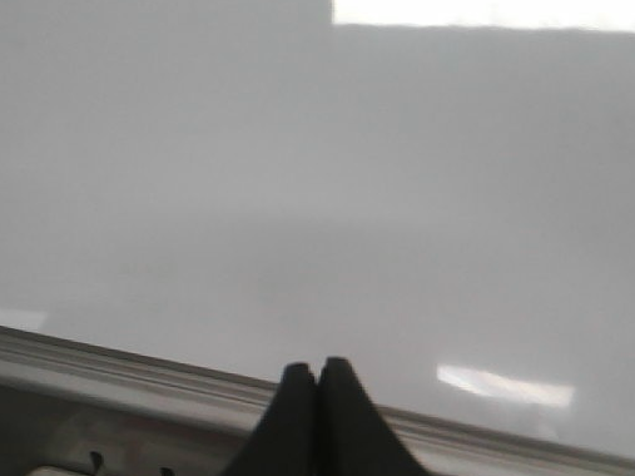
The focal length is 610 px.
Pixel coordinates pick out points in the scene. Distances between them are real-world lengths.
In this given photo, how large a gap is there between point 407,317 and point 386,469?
0.427ft

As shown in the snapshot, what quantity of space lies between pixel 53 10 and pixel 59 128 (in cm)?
4.7

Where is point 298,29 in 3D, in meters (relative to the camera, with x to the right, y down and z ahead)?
(-0.007, -0.076, 0.224)

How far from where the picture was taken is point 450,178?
20.9cm

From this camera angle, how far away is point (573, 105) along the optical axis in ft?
0.674

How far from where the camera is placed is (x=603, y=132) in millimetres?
203

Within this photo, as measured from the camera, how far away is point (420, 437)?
0.199 metres

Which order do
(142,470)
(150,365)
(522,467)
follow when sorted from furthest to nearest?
(142,470) → (150,365) → (522,467)

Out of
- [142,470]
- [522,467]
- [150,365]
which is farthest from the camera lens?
[142,470]

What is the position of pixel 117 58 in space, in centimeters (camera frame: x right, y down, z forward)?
(-7.5, -6.8, 23.3)

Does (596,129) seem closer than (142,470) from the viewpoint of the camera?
Yes

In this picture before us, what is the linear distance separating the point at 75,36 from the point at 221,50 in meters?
0.058

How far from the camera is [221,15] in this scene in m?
0.229

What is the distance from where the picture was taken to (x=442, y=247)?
0.678 feet

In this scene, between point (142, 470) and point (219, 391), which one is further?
point (142, 470)

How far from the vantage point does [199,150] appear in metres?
0.224

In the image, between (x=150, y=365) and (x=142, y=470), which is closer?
(x=150, y=365)

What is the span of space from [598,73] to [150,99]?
15.7 cm

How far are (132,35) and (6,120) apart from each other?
58 mm

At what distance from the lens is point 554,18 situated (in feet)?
0.688

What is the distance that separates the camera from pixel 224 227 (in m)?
0.219

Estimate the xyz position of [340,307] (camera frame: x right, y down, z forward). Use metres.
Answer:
(0.008, 0.024, 0.209)

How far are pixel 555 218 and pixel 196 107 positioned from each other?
0.433 ft
